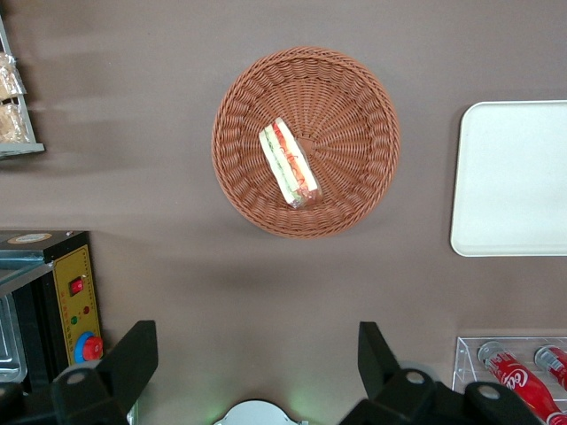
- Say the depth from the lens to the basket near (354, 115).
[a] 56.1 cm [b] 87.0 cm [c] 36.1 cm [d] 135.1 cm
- [a] 56.1 cm
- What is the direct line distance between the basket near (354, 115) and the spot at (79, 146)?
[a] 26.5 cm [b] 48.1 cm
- [b] 48.1 cm
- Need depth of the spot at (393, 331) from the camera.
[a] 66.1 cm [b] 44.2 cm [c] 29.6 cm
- [a] 66.1 cm
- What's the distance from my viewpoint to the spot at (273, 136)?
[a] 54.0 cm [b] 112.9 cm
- [a] 54.0 cm
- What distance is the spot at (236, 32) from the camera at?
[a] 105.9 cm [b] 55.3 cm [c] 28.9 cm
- [b] 55.3 cm
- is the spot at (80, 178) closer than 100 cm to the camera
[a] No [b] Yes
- [b] Yes
